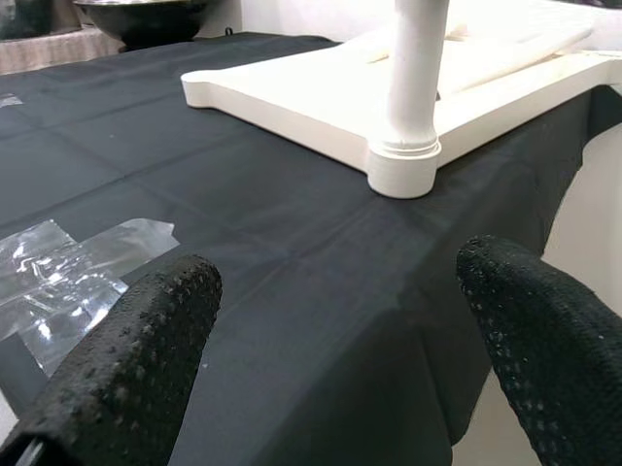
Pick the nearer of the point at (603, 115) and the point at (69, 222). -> the point at (69, 222)
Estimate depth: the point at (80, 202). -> 30.6 cm
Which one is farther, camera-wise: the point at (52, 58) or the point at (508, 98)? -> the point at (52, 58)
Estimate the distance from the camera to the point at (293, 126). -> 39.8 cm
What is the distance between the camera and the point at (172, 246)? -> 25.7 cm
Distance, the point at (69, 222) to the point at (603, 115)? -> 66.9 cm
